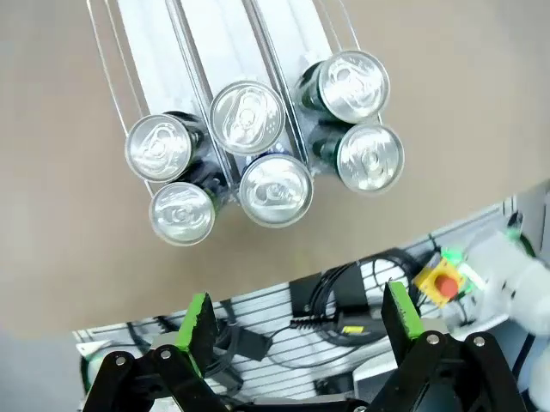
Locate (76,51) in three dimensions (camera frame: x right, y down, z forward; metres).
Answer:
(-0.247, -0.197, 0.296)

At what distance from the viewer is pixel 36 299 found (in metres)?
0.389

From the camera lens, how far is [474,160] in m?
0.366

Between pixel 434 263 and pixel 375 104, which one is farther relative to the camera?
pixel 434 263

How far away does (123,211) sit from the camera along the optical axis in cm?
35.8

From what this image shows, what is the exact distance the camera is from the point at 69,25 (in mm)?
284

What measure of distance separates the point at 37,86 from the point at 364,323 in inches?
25.94

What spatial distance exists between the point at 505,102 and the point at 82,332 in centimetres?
91.6

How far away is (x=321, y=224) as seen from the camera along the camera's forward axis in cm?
37.8

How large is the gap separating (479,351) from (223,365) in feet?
1.913

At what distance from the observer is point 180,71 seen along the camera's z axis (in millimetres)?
310

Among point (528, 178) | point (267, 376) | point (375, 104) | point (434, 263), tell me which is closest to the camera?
point (375, 104)

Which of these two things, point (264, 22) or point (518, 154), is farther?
point (518, 154)

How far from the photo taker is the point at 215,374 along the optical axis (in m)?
0.575

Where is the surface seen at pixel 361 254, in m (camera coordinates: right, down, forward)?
(0.113, 0.058, 0.393)

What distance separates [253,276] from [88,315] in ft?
0.882

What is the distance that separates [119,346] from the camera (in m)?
0.560

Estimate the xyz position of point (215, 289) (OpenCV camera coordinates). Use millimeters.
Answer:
(-78, 105, 396)

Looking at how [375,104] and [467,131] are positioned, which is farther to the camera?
[467,131]

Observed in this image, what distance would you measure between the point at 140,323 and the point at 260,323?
245mm

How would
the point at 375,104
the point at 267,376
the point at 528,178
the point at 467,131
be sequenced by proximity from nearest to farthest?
the point at 375,104 < the point at 467,131 < the point at 528,178 < the point at 267,376

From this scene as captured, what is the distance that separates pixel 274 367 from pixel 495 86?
66.5cm

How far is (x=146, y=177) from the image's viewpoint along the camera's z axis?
0.223 metres
